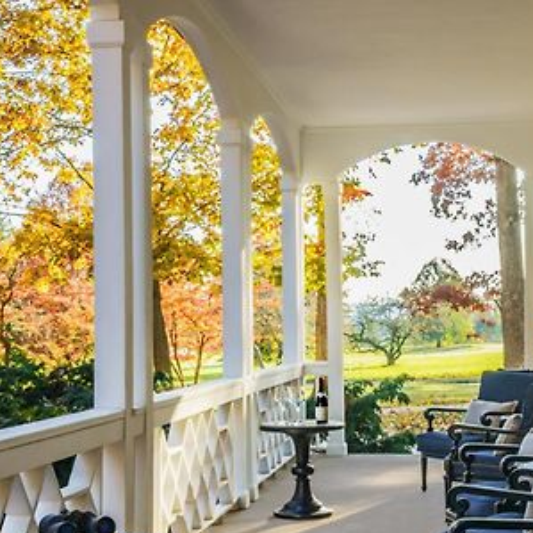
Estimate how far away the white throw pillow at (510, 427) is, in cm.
773.8
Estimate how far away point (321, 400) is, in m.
8.438
